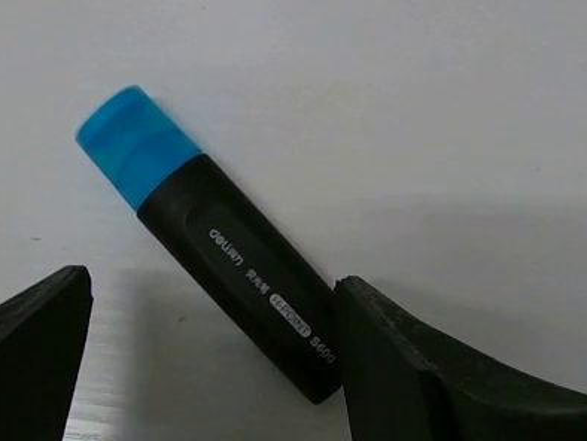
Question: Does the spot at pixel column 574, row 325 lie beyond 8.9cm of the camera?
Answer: yes

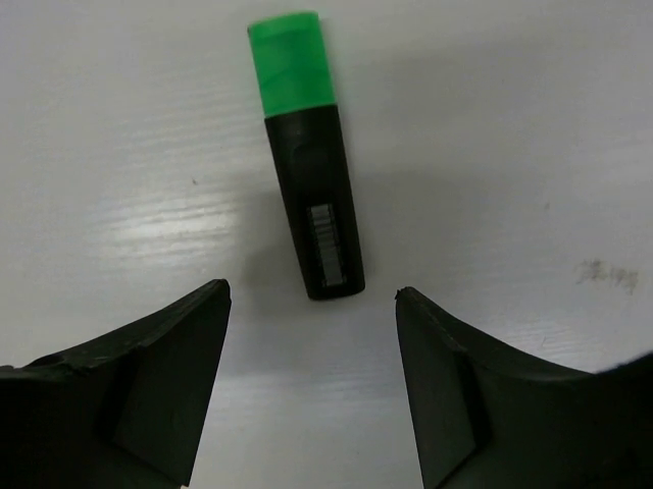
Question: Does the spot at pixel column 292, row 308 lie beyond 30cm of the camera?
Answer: no

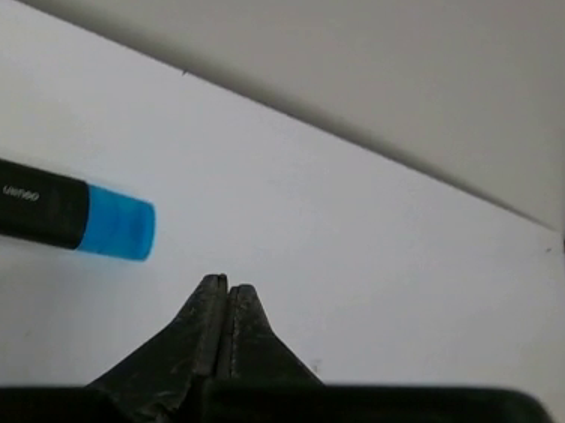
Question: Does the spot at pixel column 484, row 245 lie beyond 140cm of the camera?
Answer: no

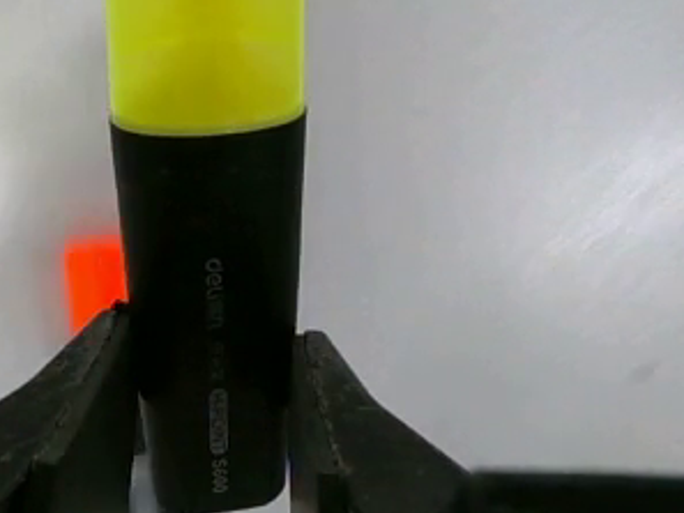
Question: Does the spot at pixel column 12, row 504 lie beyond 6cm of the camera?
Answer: yes

